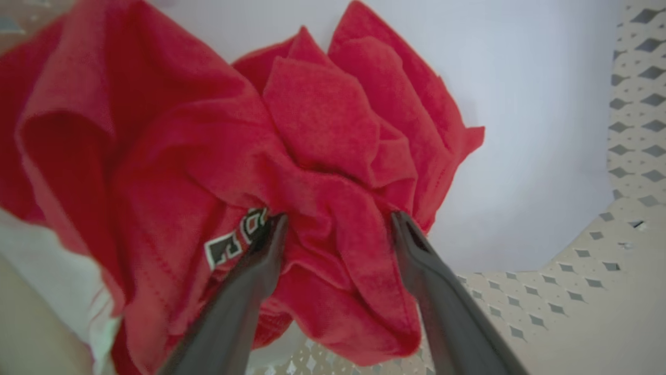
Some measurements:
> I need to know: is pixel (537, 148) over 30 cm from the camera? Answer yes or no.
No.
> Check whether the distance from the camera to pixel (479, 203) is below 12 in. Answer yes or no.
Yes.
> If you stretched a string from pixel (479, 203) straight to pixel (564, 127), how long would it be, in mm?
63 mm.
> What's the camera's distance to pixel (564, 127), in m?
0.141 m.
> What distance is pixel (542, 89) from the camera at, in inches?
5.3 in.
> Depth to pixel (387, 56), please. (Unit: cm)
10.5 cm.
